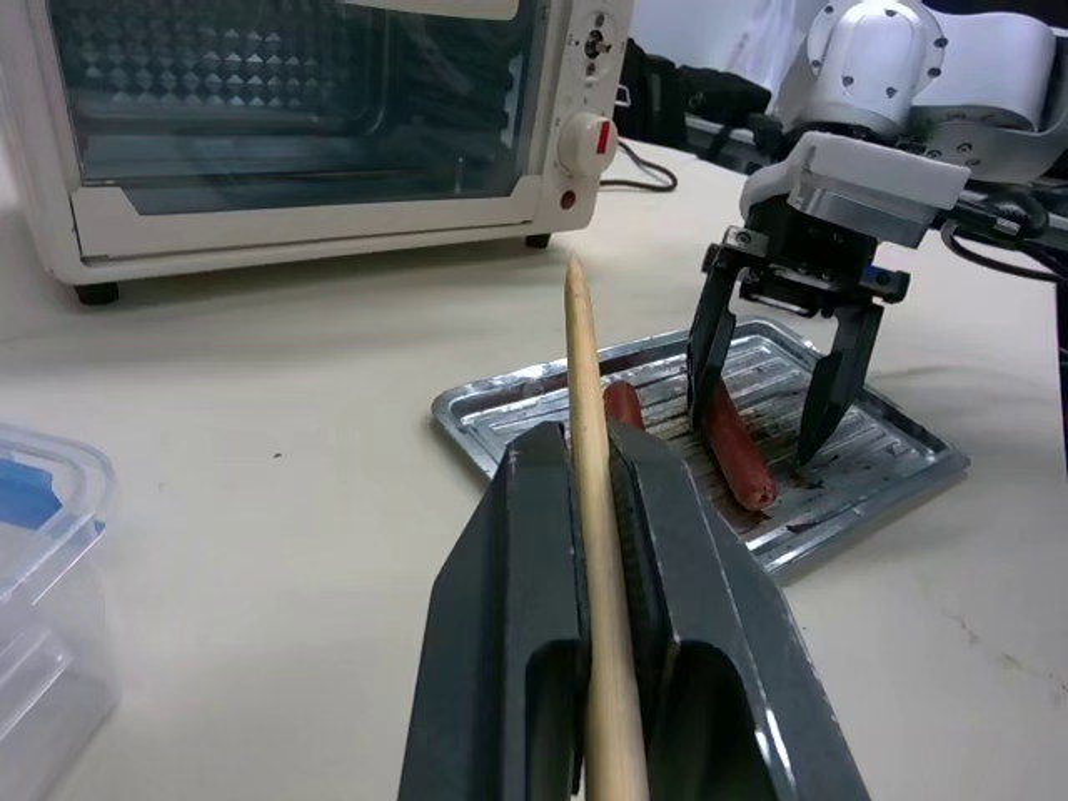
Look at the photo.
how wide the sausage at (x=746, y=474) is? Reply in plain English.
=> That'd be about 1.8 cm.
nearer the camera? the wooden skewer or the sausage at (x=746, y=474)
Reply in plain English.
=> The wooden skewer is in front.
